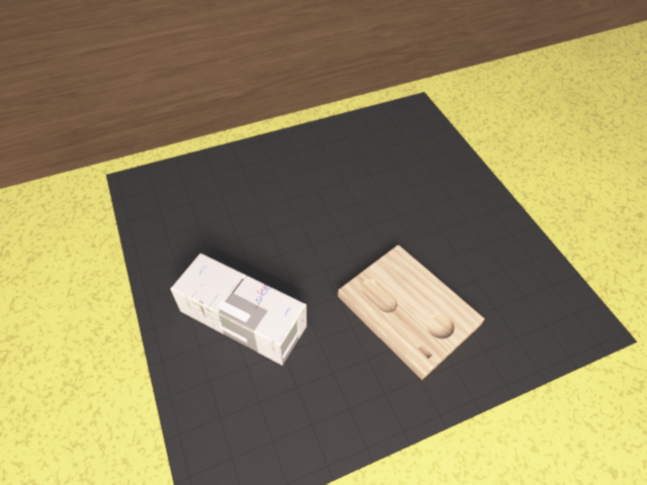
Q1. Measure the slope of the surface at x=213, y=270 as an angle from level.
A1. Approx. 0°

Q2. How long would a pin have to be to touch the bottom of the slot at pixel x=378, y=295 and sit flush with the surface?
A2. Approx. 5 mm

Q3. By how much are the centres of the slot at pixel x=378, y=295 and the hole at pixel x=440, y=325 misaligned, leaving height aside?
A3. Approx. 47 mm

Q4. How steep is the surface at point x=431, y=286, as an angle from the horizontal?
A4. Approx. 0°

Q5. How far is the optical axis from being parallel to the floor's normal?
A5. Approx. 36°

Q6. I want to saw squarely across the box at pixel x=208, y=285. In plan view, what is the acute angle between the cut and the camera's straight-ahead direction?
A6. Approx. 28°

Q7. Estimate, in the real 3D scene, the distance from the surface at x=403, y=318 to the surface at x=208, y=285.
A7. Approx. 134 mm

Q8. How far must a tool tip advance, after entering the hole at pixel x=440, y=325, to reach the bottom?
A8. Approx. 7 mm

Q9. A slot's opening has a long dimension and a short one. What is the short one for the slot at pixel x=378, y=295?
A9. Approx. 15 mm

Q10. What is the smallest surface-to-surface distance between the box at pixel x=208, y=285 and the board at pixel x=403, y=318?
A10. Approx. 33 mm

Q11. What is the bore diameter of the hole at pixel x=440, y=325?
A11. Approx. 20 mm

